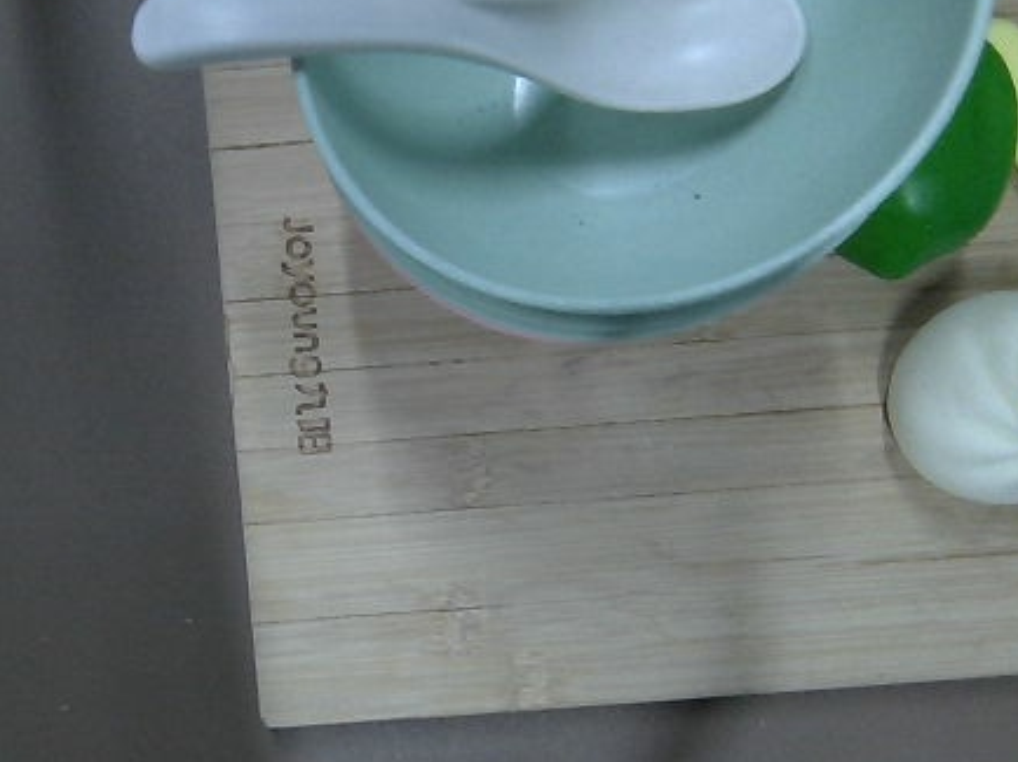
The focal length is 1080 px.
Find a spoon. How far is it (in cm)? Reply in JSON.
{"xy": [632, 99], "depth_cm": 24.4}
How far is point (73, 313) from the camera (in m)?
0.34
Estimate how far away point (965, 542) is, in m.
0.32
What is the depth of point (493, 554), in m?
0.33
